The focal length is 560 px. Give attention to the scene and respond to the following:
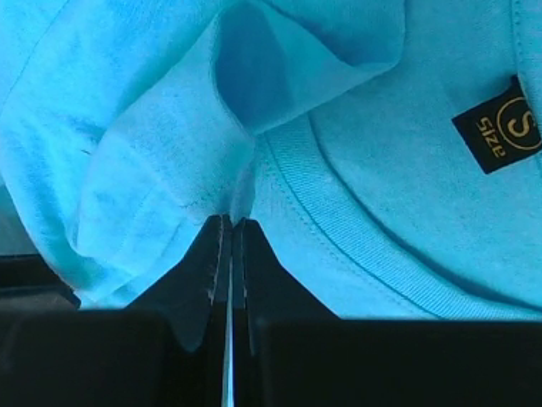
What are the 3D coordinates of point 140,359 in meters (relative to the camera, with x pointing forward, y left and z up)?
(0.035, 0.008, -0.010)

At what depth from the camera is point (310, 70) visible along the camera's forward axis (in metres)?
0.143

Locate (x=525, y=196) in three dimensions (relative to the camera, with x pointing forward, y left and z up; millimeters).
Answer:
(146, -65, 2)

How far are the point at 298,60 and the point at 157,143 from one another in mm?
46

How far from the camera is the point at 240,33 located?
0.145m

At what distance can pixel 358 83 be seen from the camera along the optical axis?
0.464 ft

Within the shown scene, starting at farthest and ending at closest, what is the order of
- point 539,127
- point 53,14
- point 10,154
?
point 10,154 → point 53,14 → point 539,127

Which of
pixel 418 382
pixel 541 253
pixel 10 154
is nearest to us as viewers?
pixel 418 382

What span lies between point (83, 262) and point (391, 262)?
0.448 feet

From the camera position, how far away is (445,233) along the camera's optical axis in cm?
16.4

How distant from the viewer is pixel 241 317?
3.21 inches

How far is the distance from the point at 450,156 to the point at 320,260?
6.3cm

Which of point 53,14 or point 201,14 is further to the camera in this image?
point 53,14

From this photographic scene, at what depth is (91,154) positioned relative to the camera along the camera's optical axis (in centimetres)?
20.4

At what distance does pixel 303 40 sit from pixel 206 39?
0.027 m

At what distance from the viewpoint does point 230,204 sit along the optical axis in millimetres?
151

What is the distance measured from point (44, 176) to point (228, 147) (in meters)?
0.111

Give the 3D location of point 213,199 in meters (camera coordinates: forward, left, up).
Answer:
(0.152, 0.016, 0.001)

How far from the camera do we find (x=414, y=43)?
0.442ft

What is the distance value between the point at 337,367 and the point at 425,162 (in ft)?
0.415

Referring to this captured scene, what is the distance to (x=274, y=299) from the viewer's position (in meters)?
0.089

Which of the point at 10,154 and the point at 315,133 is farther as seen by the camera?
the point at 10,154
